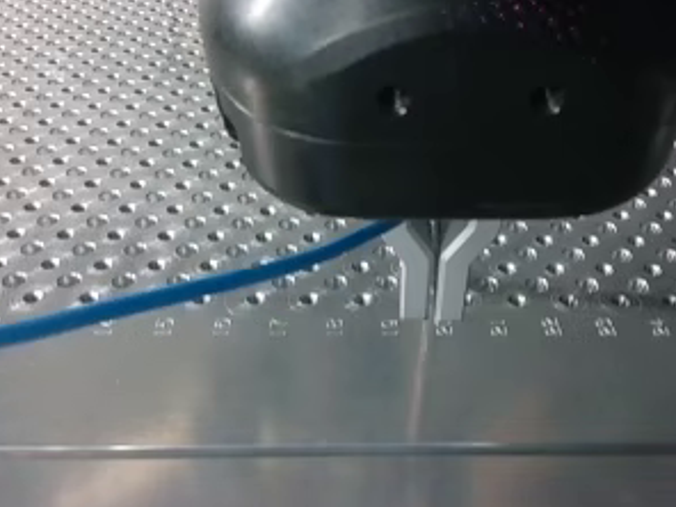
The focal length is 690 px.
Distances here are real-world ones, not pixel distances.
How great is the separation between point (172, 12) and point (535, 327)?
383mm

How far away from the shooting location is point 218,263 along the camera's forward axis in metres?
0.279

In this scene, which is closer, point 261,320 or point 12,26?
point 261,320

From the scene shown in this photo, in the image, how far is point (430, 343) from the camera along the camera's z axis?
0.243 meters

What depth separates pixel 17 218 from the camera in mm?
302

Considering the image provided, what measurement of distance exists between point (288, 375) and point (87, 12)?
38.4 cm

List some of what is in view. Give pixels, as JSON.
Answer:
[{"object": "blue cable", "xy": [117, 304]}]

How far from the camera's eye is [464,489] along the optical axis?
7.67 inches

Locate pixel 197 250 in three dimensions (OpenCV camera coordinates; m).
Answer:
(-0.057, -0.001, 0.287)

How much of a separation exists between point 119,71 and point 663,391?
13.67 inches

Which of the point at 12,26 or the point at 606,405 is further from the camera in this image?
the point at 12,26

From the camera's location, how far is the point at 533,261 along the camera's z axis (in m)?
0.282

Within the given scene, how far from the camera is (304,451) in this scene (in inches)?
8.10

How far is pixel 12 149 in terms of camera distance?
0.351 meters

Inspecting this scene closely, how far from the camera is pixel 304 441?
8.20 inches

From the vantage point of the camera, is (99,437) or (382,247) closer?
(99,437)

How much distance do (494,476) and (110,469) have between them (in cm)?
11.0

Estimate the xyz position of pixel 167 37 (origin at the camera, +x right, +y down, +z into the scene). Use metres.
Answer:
(-0.112, -0.143, 0.472)
